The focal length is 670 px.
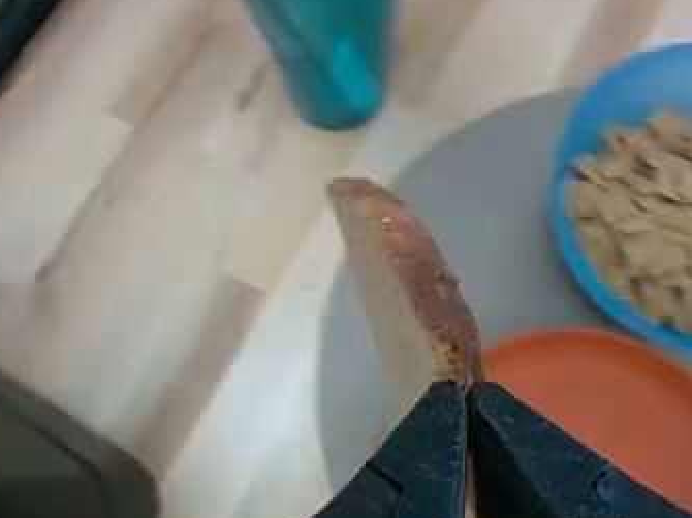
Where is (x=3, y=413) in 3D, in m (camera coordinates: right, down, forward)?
(-0.165, 0.076, 0.334)

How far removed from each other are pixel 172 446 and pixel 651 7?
1.370ft

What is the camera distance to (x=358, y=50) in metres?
0.350

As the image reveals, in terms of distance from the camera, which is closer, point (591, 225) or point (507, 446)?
point (507, 446)

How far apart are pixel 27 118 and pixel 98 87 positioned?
0.048m

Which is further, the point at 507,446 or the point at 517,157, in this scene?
the point at 517,157

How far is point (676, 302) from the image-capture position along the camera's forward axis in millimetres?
362

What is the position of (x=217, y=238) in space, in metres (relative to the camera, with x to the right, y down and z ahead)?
(-0.077, -0.012, 0.417)

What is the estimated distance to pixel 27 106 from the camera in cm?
45.3

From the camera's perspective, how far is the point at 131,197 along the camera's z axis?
42.9cm

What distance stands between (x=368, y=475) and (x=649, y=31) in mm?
456

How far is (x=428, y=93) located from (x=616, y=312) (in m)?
0.191

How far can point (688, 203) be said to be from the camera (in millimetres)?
369

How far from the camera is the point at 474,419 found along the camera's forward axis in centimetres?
9.0

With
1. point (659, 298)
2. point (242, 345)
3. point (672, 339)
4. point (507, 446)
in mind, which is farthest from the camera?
point (242, 345)

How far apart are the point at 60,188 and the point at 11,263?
5.4 cm

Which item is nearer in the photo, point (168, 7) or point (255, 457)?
point (255, 457)

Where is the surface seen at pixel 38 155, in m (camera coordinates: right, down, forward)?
(-0.192, -0.064, 0.442)

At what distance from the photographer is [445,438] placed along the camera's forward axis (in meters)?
0.080

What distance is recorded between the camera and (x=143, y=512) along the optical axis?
1.177 feet

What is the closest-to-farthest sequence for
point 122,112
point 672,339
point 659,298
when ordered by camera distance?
point 672,339
point 659,298
point 122,112

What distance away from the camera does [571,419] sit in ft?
1.167

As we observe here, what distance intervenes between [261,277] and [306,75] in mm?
120
